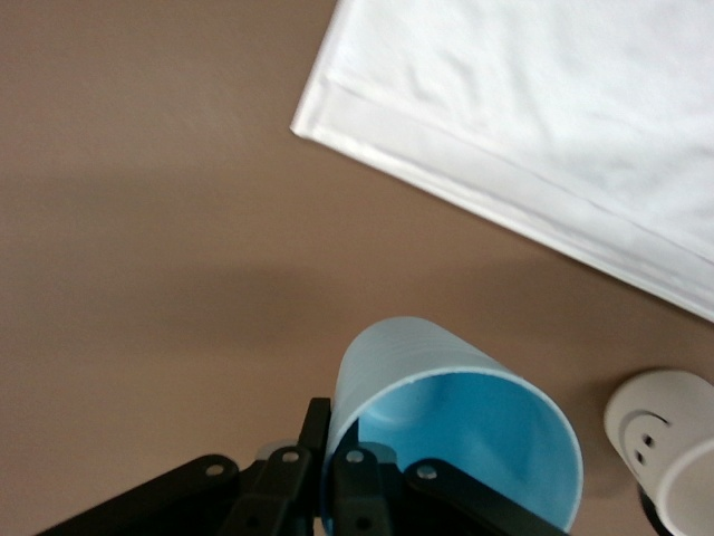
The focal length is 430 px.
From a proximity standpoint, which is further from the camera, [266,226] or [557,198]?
[266,226]

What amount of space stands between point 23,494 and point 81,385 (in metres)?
0.149

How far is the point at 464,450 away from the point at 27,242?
0.361m

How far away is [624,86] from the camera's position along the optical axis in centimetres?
28.0

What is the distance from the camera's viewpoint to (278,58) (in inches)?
11.41

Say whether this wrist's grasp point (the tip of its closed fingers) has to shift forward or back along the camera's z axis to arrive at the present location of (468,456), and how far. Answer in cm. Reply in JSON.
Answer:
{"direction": "forward", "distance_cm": 2.1}

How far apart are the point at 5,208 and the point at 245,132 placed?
203mm

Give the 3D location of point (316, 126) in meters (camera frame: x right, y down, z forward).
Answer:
(-0.030, -0.100, 0.296)

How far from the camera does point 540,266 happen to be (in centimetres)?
32.2

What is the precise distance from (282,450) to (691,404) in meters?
0.316

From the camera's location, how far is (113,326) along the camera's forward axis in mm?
359

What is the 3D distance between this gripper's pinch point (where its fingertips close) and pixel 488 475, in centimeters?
6.5

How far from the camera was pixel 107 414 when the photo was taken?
387 mm

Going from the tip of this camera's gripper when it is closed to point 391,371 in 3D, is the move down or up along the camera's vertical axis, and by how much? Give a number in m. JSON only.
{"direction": "up", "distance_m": 0.031}

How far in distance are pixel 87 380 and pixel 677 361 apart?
1.618ft

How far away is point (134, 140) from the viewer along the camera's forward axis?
312 millimetres

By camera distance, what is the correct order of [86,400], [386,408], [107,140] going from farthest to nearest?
[86,400] → [107,140] → [386,408]

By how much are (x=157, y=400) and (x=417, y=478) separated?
1.111ft

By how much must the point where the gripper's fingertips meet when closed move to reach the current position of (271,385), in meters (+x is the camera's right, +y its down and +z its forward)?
(-0.065, 0.034, 0.203)

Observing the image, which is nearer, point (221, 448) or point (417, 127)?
point (417, 127)

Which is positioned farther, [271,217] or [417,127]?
[271,217]

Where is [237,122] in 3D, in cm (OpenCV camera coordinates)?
(-8.7, -10.6, 30.4)

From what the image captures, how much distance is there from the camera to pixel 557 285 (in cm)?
32.6

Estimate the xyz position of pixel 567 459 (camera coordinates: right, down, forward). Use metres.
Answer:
(0.068, 0.061, 0.140)

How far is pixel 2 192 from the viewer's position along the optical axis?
330mm

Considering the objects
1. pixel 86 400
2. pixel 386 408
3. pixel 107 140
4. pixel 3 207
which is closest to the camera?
pixel 386 408

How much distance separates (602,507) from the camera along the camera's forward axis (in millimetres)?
386
